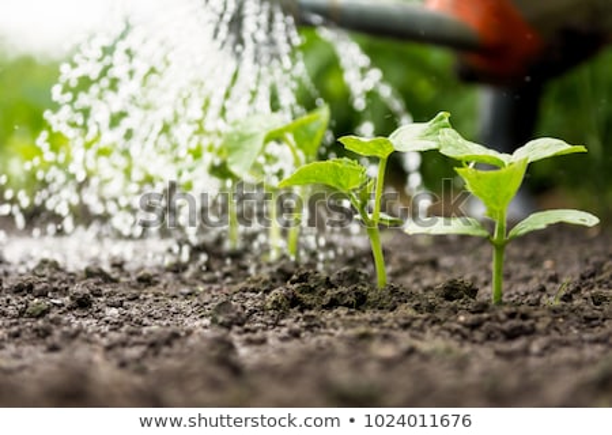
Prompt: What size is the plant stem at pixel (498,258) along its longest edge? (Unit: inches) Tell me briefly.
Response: Around 1.6 inches, longest side.

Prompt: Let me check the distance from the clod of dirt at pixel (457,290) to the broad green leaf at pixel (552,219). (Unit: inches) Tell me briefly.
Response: 2.4 inches or so.

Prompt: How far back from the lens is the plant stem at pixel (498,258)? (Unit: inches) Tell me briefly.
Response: 22.2 inches, roughly.

